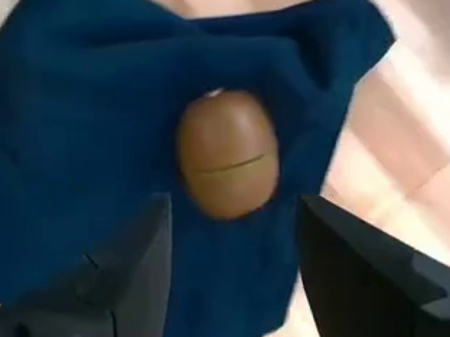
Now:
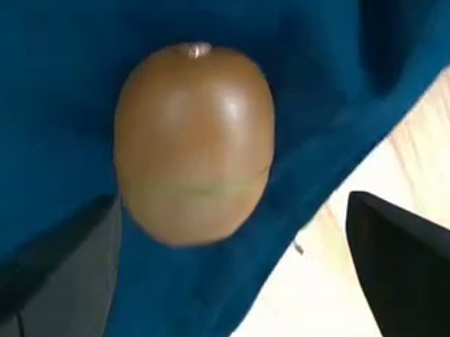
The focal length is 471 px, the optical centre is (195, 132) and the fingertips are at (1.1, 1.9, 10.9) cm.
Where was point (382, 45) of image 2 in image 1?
[317, 65]
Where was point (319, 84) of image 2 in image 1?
[290, 97]
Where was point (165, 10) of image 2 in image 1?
[189, 79]
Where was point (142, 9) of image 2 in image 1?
[177, 81]
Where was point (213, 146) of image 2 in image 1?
[237, 144]
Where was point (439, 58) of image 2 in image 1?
[349, 63]
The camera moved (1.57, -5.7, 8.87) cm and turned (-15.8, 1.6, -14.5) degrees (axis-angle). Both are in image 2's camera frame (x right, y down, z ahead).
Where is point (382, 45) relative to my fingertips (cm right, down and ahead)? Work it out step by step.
Same point in image 1: (317, 65)
Lens distortion: small
With the camera's turn undone = (317, 65) rotated by (15.8, -1.6, 14.5) degrees = (342, -39)
Shift in y = -39 - 45 = -84 px
Pixels from centre = -39 - 132 = -171 px
Depth = (focal length * move down - pixels from centre * move ahead) / shift = (471 * (-5.7) - (-171) * 8.87) / (-84) = (-2684.7 - (-1516.77)) / (-84) = -1167.93 / (-84) = 13.9 cm
Right of the camera = (x - centre x) * depth / focal length = (382 - 195) * 13.9 / 471 = 5.5 cm
Down from the camera = (y - centre y) * depth / focal length = (45 - 132) * 13.9 / 471 = -2.6 cm
From the fingertips = (right, down, depth) - fingertips = (5.5, -2.6, 13.9) - (1.1, 1.9, 10.9) = (4.4, -4.5, 3.0) cm
Would the fingertips close on that exact spot? no
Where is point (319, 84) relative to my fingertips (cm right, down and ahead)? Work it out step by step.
Same point in image 1: (290, 97)
Lens distortion: small
With the camera's turn undone = (290, 97) rotated by (15.8, -1.6, 14.5) degrees = (304, -12)
Shift in y = -12 - 84 = -96 px
Pixels from centre = -12 - 132 = -144 px
Depth = (focal length * move down - pixels from centre * move ahead) / shift = (471 * (-5.7) - (-144) * 8.87) / (-96) = (-2684.7 - (-1277.28)) / (-96) = -1407.42 / (-96) = 14.7 cm
Right of the camera = (x - centre x) * depth / focal length = (319 - 195) * 14.7 / 471 = 3.9 cm
Down from the camera = (y - centre y) * depth / focal length = (84 - 132) * 14.7 / 471 = -1.5 cm
From the fingertips = (right, down, depth) - fingertips = (3.9, -1.5, 14.7) - (1.1, 1.9, 10.9) = (2.8, -3.4, 3.8) cm
Would the fingertips close on that exact spot? no
